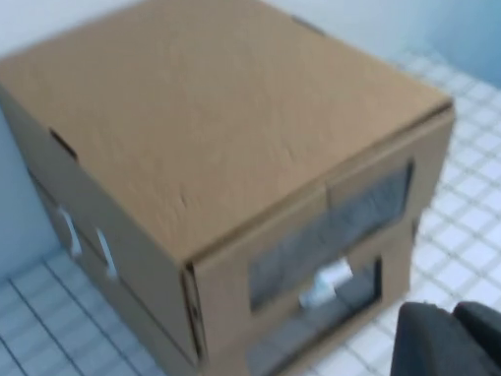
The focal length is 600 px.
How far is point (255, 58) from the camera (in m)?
0.561
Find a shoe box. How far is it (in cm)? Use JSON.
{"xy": [218, 135], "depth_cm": 49.1}
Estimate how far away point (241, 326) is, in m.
0.485
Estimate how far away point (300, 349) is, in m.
0.628
